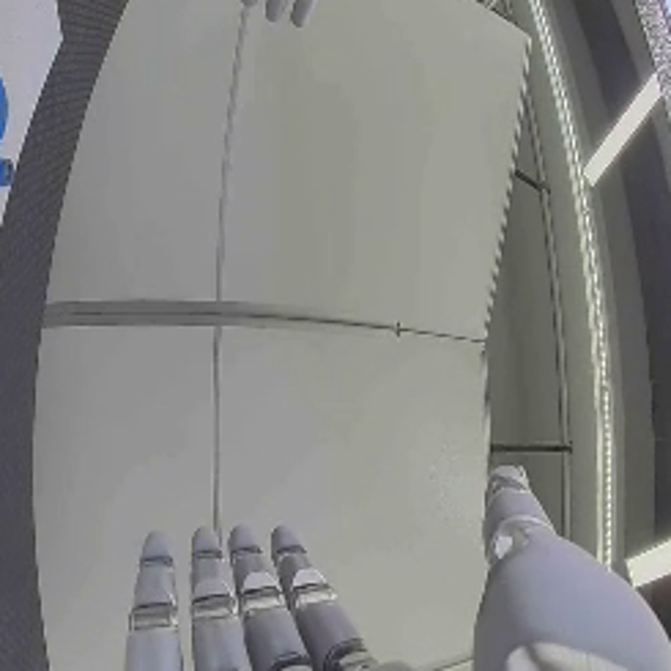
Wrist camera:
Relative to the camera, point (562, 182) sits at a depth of 1876 mm.
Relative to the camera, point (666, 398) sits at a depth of 1442 mm.
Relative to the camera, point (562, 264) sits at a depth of 1895 mm.
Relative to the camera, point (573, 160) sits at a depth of 1746 mm.
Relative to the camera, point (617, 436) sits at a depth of 1473 mm.
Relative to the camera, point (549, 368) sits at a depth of 1928 mm.
